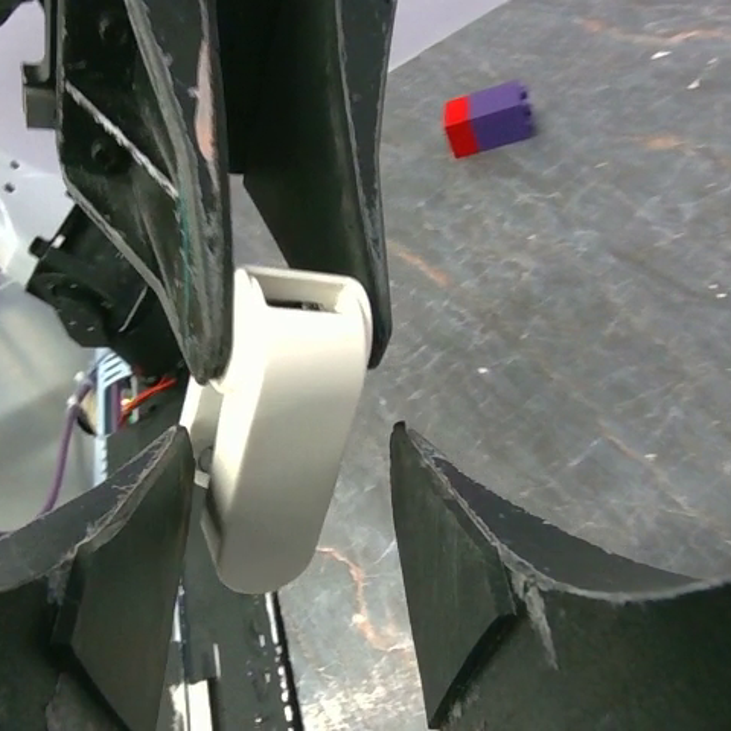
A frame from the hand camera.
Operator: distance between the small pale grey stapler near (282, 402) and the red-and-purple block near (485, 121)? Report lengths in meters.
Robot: 0.434 meters
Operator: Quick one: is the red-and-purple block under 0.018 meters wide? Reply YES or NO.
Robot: NO
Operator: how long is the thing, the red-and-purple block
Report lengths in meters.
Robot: 0.064 meters
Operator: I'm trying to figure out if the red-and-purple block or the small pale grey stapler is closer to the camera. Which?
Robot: the small pale grey stapler
